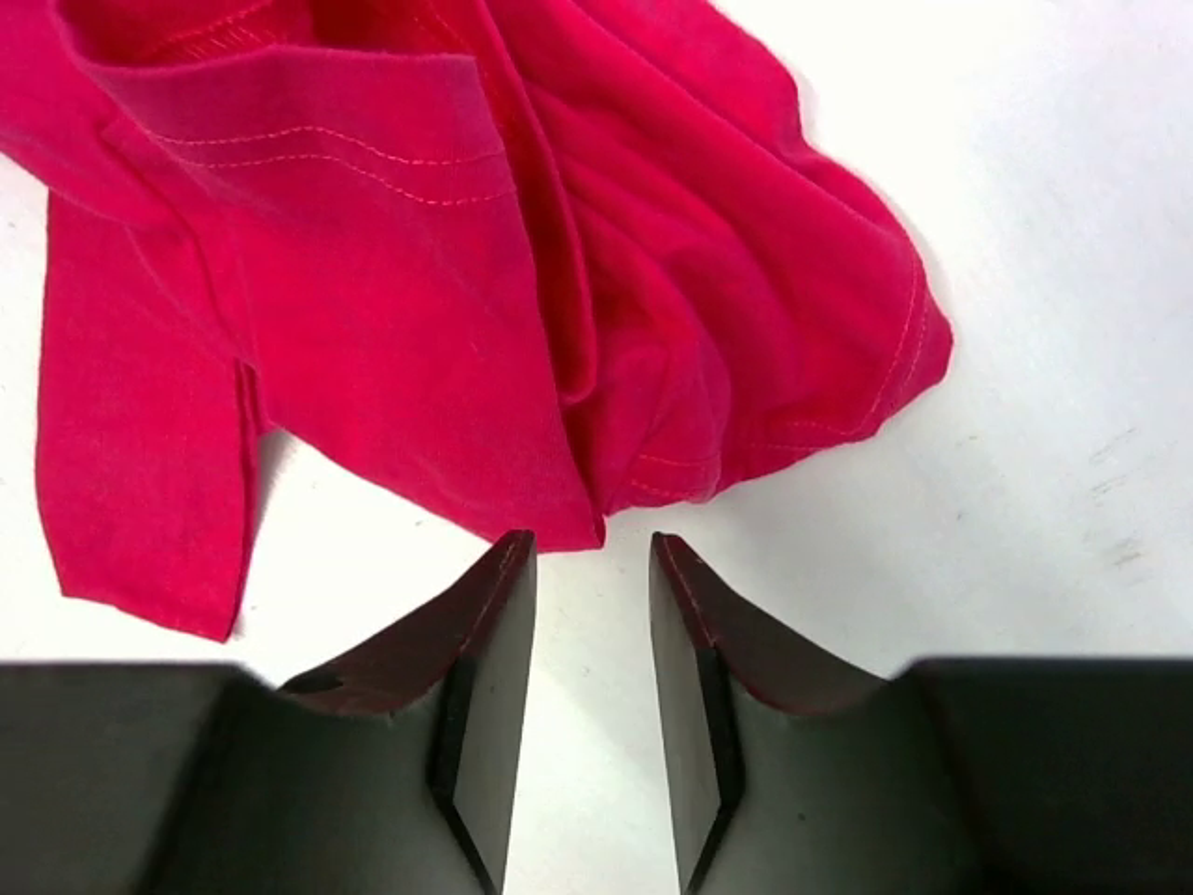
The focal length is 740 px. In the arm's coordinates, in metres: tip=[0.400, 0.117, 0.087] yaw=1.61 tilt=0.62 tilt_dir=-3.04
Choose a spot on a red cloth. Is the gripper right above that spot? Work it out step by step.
Red cloth: at (271, 271)
Going straight down, the gripper lands at: (598, 495)
Offset right in the picture ≈ -0.069 m
Offset up in the picture ≈ 0.056 m
Picture right, in the arm's axes = (cos(yaw), sin(yaw)) = (cos(1.61), sin(1.61)) = (-0.039, 0.999)
Picture up, in the arm's axes = (-sin(yaw), cos(yaw)) = (-0.999, -0.039)
Move = offset right × picture right + offset up × picture up = -0.069 × (-0.039, 0.999) + 0.056 × (-0.999, -0.039) = (-0.053, -0.071) m
Goal = tip + move = (0.400, 0.117) + (-0.053, -0.071) = (0.347, 0.046) m
Length of the move = √((-0.053)² + (-0.071)²) = 0.089 m
Lined up (within 0.02 m)? 0.089 ≥ 0.02, so no
